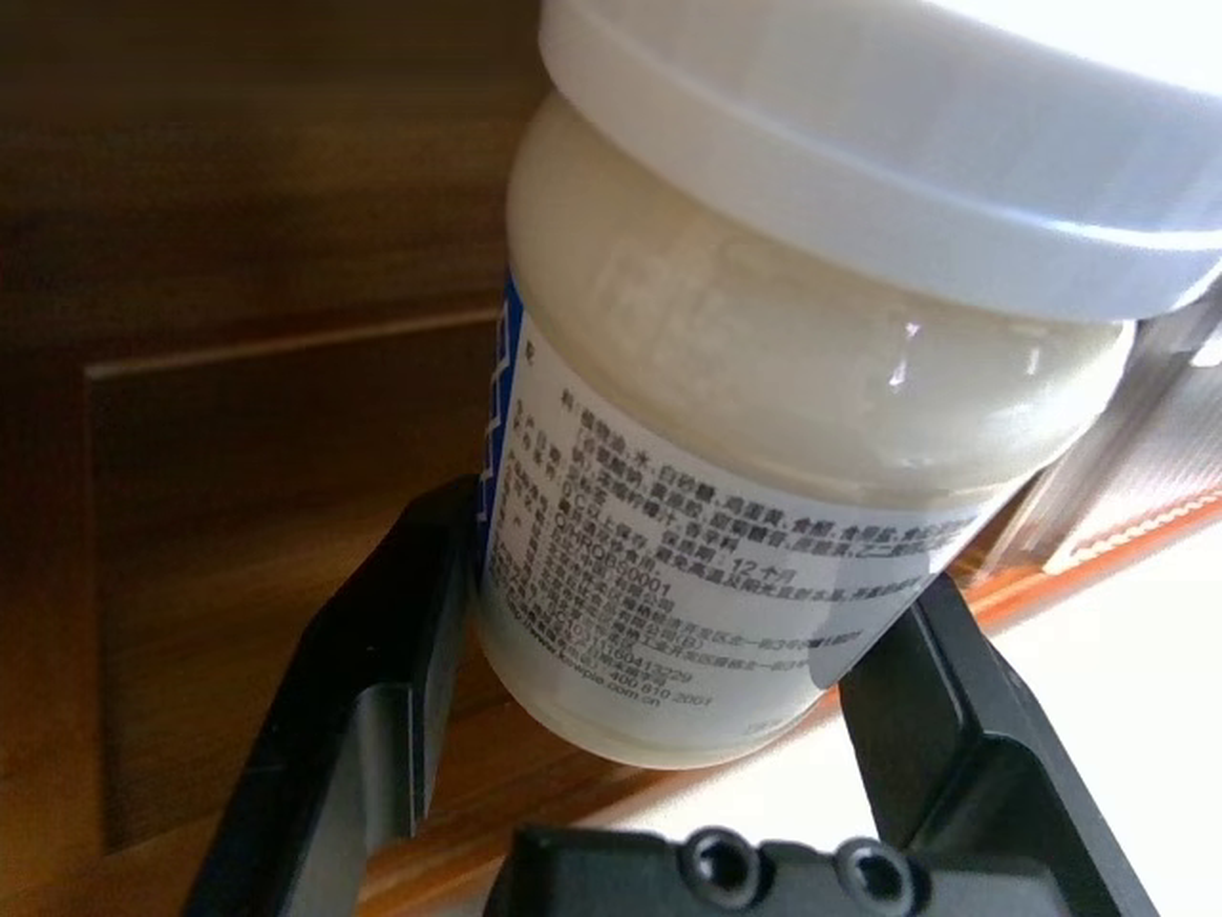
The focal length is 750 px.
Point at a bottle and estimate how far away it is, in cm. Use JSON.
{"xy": [837, 266], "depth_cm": 5.2}
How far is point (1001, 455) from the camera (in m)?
0.058
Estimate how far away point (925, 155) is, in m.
0.048
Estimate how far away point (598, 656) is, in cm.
7.4
